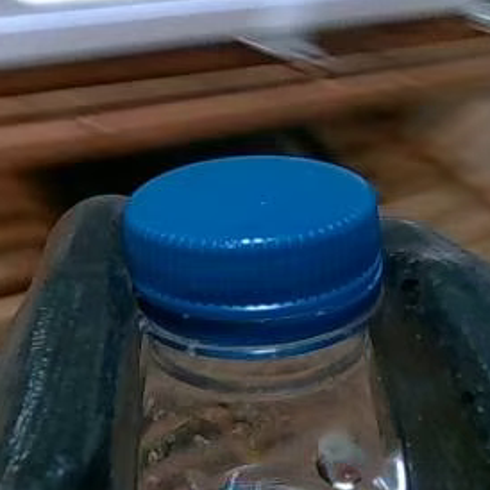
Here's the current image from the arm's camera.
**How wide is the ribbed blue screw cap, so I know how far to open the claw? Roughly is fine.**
0.03 metres.

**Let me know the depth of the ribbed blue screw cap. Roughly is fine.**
0.07 metres.

